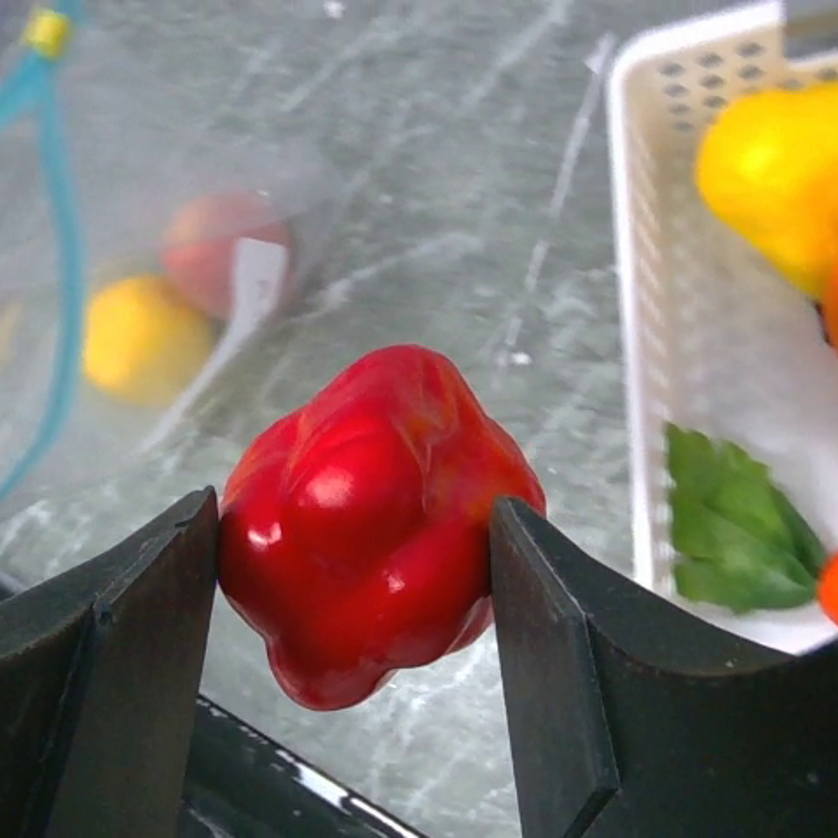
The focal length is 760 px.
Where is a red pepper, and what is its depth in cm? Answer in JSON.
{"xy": [377, 515], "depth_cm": 12.7}
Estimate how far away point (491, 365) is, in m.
0.407
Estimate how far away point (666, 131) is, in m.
0.355
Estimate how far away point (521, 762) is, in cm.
11.5
